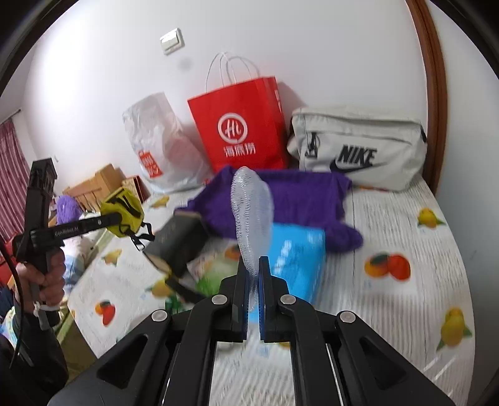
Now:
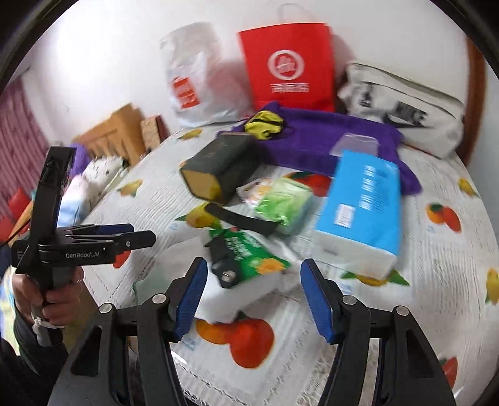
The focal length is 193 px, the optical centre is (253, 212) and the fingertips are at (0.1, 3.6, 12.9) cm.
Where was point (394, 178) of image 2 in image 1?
[313, 250]
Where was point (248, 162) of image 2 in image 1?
[196, 238]
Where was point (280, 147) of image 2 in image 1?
[224, 220]
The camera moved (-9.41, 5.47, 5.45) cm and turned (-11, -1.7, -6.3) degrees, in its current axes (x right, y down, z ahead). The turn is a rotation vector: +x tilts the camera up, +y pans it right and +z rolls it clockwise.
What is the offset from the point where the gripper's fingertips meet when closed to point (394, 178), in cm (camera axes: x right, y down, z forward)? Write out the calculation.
Match in image 1: (313, 250)
Lens distortion: too large to triangulate
Depth ≈ 19.0 cm
Right of the camera ≈ 17.6 cm
Down from the camera ≈ -4.3 cm
From the fingertips = (right, down, depth) − fingertips = (17.6, -4.3, 19.0) − (0.1, 3.6, 12.9) = (17.5, -7.9, 6.1) cm
Is that point where the fingertips would close? no
